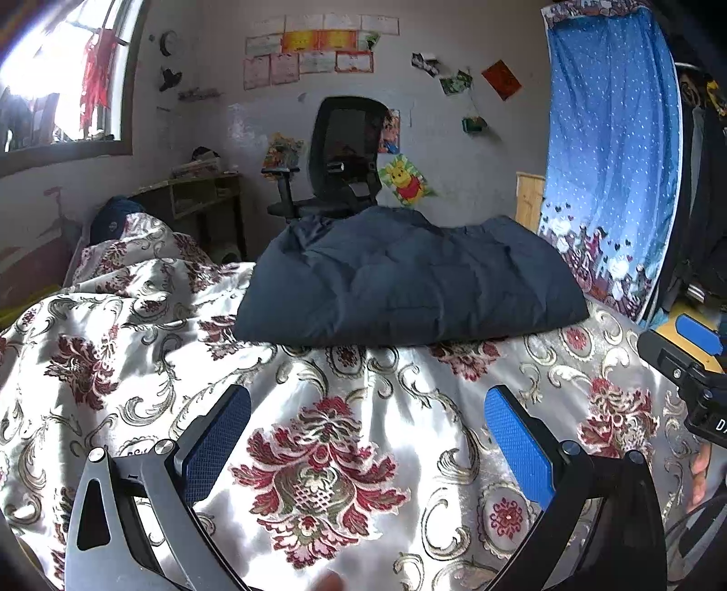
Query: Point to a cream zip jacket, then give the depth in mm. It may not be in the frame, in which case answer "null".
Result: null
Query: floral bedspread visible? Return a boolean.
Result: true
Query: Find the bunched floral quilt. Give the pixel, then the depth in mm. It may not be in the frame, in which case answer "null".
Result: column 136, row 259, 511 millimetres
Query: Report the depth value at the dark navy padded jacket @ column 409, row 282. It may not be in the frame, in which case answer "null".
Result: 333 millimetres
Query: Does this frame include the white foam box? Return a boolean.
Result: false
